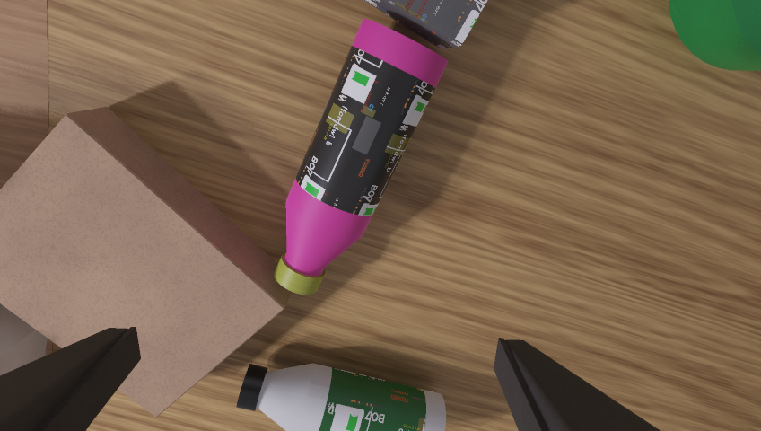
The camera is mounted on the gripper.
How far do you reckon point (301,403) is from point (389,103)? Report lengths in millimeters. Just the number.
205

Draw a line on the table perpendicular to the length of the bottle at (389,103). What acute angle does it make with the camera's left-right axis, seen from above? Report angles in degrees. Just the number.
29

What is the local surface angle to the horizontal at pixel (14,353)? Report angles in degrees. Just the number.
90

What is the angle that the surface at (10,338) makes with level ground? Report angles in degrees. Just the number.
90

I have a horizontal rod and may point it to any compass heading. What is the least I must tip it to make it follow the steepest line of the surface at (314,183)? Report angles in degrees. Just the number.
34

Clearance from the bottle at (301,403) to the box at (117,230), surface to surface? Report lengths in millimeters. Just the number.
20

